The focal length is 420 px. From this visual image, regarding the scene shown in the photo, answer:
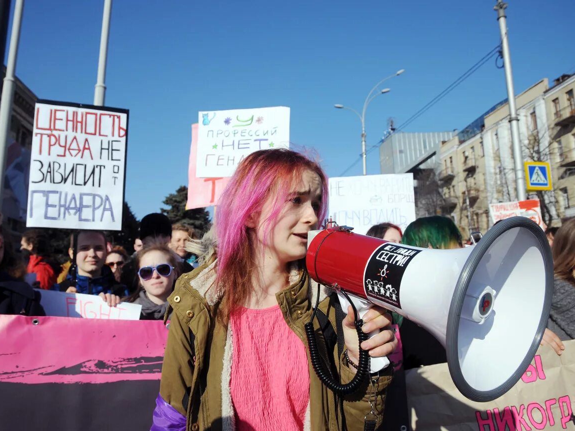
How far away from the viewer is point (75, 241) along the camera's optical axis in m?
3.06

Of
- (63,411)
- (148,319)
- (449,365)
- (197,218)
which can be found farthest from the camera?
(197,218)

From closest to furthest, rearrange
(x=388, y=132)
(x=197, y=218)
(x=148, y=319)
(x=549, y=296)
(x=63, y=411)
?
1. (x=549, y=296)
2. (x=63, y=411)
3. (x=148, y=319)
4. (x=197, y=218)
5. (x=388, y=132)

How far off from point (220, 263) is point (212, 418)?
20.1 inches

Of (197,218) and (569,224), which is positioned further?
(197,218)

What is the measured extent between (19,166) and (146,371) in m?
22.6

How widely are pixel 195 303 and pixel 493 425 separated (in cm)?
148

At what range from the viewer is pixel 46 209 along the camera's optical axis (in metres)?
3.08

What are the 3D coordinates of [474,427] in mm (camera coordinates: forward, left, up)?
(1899, -840, -950)

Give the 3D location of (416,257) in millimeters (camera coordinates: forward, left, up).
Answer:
(1089, -332, -108)

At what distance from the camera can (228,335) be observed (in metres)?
1.42

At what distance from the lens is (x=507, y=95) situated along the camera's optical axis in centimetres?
929

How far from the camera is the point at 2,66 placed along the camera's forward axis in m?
1.79

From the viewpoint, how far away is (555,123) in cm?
2644

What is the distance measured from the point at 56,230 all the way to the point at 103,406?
80.4 feet

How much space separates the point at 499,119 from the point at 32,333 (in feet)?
117

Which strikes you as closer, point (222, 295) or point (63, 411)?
point (222, 295)

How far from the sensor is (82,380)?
200cm

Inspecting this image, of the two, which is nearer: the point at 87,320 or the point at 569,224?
the point at 87,320

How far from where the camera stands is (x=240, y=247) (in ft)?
5.05

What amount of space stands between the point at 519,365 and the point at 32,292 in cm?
221

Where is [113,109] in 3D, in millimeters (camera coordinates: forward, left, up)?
(3355, 1405, 853)

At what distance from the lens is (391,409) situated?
1801 millimetres
